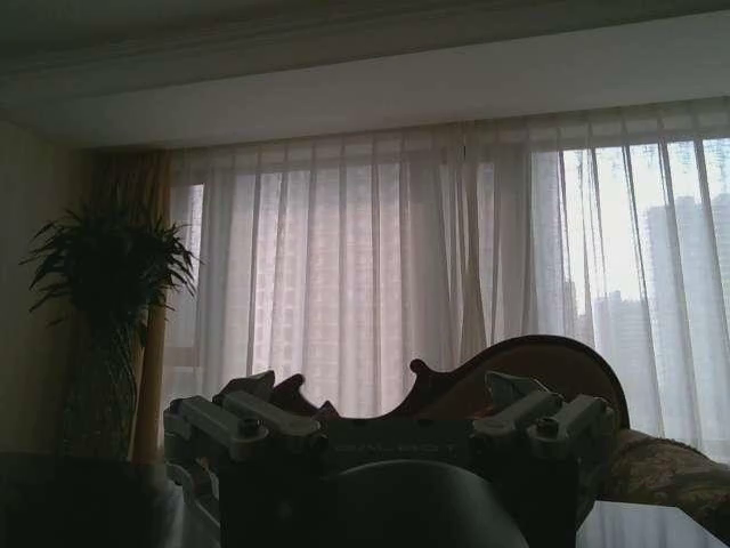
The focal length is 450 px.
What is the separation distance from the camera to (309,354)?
2638 mm

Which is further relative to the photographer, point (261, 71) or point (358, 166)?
point (358, 166)

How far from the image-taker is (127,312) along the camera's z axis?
2.15m

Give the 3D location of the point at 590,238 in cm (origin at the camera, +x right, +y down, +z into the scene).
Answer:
(125.2, -21.4, 241.4)

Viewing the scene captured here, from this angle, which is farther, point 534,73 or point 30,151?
point 30,151

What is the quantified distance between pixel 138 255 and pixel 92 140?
1123 mm

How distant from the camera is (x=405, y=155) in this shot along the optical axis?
2702mm

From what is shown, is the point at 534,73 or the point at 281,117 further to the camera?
the point at 281,117

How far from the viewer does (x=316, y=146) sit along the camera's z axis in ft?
9.31

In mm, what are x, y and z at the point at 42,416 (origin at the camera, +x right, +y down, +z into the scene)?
(-1889, 827, 2637)

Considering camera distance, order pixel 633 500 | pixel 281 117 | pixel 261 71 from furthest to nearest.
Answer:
pixel 281 117
pixel 261 71
pixel 633 500

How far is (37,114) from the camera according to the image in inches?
93.45

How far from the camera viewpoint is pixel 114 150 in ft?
9.50

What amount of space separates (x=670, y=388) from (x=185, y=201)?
302.8cm

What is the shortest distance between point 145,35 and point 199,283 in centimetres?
141.7

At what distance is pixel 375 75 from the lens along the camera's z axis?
2013mm

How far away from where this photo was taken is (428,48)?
1822 mm

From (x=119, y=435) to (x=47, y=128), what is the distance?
178.8 cm

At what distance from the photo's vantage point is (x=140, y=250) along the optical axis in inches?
82.77

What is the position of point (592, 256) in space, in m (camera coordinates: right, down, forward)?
(1.256, -0.114, 2.397)

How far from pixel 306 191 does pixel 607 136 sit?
177.0cm

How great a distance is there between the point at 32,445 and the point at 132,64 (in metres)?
2.15

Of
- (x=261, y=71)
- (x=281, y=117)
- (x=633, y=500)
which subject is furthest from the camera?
(x=281, y=117)
